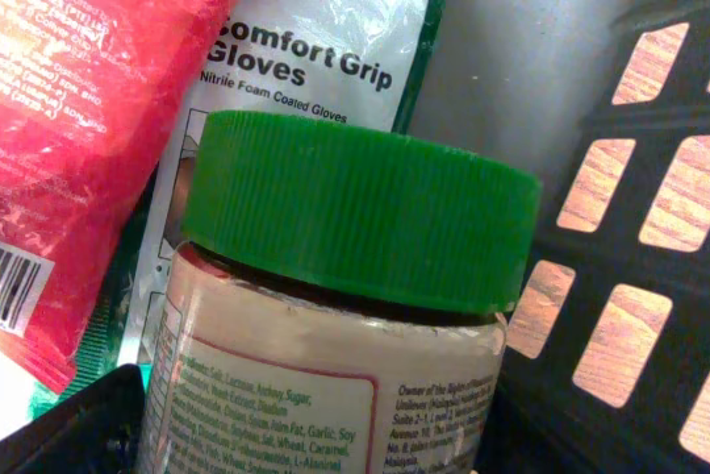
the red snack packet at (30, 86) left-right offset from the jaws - left 0.05 m
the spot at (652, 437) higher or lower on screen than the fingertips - lower
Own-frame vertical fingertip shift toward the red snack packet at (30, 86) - up
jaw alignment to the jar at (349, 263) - right 0.01 m, up 0.04 m
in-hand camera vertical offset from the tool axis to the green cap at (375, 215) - up 0.05 m
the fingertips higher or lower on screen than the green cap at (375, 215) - lower
